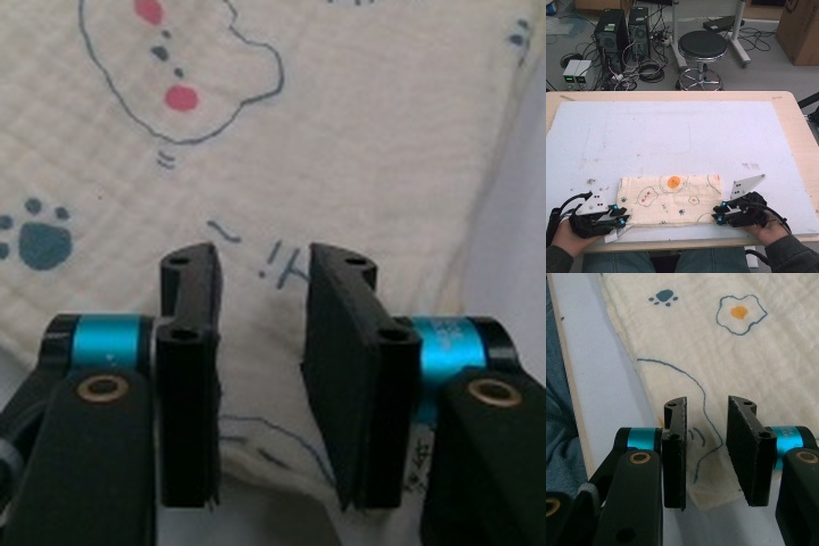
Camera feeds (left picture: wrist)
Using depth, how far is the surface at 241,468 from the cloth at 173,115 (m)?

0.08

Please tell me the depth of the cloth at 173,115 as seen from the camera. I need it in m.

0.13

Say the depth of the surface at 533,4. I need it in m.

0.18

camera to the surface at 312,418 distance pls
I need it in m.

0.09

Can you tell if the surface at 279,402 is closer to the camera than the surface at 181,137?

Yes

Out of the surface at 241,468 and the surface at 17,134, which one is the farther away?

surface at 17,134

